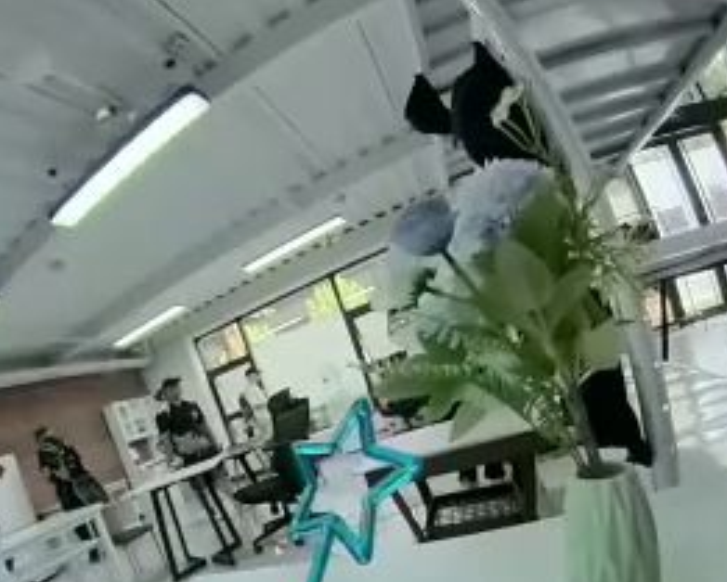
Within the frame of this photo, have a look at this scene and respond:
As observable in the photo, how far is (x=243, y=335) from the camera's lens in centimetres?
470.8

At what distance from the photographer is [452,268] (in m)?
0.245

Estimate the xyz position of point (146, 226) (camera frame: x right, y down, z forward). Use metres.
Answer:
(-2.017, -0.722, 3.844)

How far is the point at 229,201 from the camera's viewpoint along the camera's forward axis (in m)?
4.242

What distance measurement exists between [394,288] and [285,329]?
4703 mm

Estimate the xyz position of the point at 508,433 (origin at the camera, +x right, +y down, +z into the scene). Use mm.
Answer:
(498, 440, 1377)

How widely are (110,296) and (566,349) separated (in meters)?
5.353

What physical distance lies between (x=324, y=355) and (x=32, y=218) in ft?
10.655

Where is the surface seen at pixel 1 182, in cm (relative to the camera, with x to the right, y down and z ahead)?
(-228.1, -92.8, 226.9)

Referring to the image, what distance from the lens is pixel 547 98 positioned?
2.114 ft

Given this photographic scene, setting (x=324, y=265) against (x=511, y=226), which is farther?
(x=324, y=265)

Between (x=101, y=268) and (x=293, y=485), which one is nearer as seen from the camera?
(x=293, y=485)

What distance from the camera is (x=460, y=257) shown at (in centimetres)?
24.1

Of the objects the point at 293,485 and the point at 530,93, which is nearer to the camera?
the point at 530,93

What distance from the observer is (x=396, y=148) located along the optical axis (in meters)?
4.469

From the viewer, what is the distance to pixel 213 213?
4281 mm

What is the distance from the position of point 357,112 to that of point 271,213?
1.420m

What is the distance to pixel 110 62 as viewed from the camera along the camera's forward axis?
208.9 cm

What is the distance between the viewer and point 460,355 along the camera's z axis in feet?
0.817

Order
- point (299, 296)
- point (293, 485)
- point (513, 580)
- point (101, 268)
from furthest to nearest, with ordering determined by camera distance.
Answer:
point (299, 296) → point (101, 268) → point (293, 485) → point (513, 580)

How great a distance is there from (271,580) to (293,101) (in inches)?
134.51

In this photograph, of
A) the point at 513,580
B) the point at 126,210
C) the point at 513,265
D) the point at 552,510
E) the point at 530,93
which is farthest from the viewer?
the point at 126,210

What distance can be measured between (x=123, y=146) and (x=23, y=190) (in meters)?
1.060
